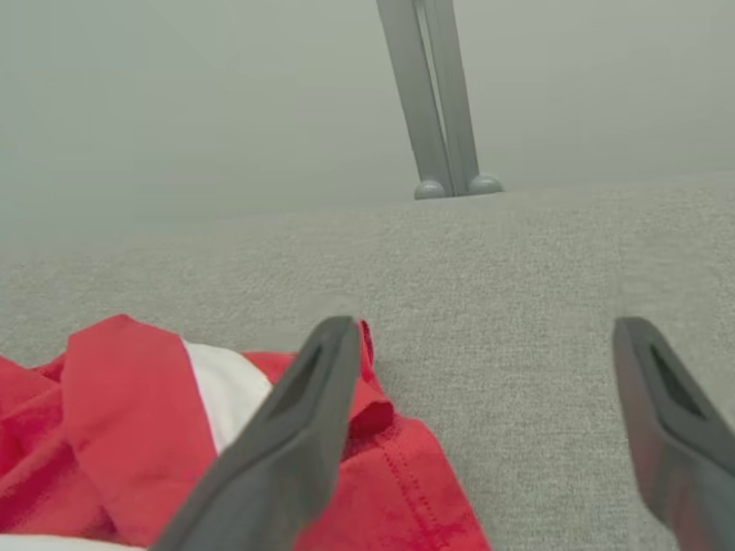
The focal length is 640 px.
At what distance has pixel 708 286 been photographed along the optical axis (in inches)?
11.73

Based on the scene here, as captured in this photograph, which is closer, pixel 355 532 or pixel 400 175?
pixel 355 532

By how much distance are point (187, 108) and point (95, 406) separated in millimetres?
601

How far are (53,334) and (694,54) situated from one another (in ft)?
1.985

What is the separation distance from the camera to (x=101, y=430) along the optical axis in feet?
0.803

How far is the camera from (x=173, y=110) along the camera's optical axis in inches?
31.34

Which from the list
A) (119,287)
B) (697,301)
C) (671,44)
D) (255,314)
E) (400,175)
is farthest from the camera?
(400,175)

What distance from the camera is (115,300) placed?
429 mm

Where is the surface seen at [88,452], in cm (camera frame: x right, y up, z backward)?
(-9.8, -6.3, -23.9)

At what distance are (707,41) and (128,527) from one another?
2.087 feet

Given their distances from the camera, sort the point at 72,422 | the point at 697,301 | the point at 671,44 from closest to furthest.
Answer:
the point at 72,422 → the point at 697,301 → the point at 671,44

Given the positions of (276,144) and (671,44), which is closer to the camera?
(671,44)

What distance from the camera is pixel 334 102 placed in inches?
28.95

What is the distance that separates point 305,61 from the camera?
716 mm

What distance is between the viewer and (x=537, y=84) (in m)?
0.661

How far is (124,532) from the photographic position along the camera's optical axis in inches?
8.81

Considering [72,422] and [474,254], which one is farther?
[474,254]

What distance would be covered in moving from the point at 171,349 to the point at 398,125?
51.3cm

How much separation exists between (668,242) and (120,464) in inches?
11.29

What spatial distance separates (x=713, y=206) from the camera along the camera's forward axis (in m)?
0.363

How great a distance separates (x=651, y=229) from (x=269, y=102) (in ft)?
1.698

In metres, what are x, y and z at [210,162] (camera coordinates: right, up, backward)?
(-0.193, 0.140, -0.826)

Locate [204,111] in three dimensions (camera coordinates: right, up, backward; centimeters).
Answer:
(-19.0, 19.4, -78.5)
